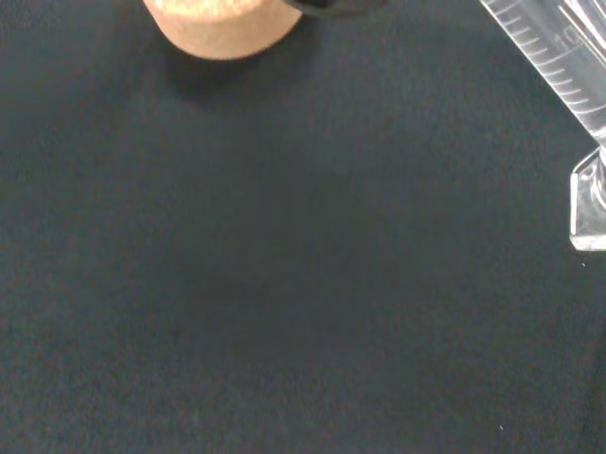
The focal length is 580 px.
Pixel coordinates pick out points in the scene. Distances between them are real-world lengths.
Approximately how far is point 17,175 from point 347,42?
16.5 cm

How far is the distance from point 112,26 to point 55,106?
0.05 meters

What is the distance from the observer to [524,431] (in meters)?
0.21

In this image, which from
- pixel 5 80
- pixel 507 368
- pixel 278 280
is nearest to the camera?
pixel 507 368

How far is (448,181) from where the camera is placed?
246mm

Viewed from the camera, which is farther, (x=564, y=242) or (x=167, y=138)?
(x=167, y=138)

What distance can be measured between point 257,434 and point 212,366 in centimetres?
3.2

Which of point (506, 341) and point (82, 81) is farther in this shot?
point (82, 81)

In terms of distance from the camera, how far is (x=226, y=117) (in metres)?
0.27

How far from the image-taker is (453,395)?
0.22m

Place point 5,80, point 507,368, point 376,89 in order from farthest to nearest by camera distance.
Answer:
point 5,80 > point 376,89 > point 507,368

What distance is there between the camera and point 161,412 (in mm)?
232

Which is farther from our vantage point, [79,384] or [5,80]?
[5,80]

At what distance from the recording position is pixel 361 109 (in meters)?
0.26

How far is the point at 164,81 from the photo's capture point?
10.90 inches

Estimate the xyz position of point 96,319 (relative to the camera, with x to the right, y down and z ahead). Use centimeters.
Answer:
(-8.8, 3.9, 24.6)

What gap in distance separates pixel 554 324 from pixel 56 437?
0.659 feet

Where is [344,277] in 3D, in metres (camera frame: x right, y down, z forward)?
(0.016, 0.021, 0.239)

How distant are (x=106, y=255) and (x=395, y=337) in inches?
5.07

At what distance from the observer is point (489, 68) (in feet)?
0.85

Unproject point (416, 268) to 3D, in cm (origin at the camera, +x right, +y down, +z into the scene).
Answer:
(4.5, 1.7, 23.7)

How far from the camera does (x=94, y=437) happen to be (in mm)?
232

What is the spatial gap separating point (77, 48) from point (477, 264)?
8.52 inches
